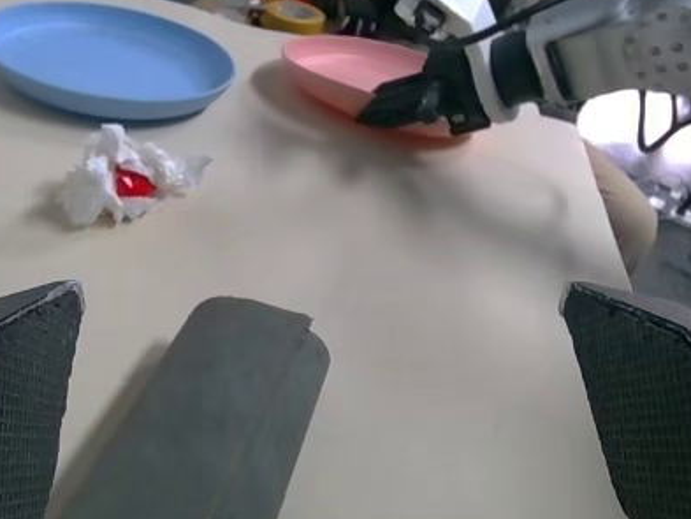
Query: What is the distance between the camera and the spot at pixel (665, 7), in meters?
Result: 0.393 meters
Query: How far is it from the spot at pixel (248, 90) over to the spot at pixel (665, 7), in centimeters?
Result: 30.2 centimeters
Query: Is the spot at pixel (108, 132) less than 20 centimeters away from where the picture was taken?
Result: Nope
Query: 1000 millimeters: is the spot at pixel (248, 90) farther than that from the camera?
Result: Nope
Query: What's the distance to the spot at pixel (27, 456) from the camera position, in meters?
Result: 0.077 meters
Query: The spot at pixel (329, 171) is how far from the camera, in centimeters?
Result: 47.6 centimeters
